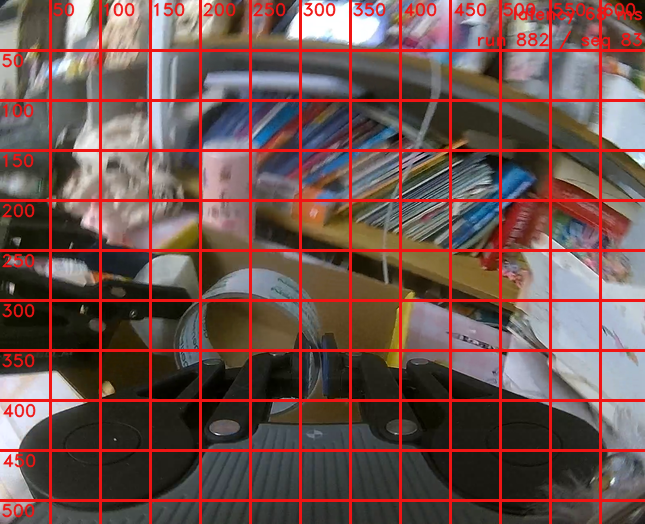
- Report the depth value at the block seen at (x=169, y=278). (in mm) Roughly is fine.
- ~155 mm
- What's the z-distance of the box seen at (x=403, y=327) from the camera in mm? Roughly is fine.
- ~229 mm
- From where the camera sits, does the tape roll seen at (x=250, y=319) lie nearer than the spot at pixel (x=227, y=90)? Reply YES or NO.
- YES
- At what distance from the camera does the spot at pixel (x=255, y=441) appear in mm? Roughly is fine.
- ~52 mm
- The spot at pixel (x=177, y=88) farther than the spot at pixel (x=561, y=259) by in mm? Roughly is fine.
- ~119 mm
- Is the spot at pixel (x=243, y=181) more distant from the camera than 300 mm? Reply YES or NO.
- YES
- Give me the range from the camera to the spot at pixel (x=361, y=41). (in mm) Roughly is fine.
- ~326 mm
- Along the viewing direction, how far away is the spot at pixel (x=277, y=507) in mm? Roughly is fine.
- ~36 mm
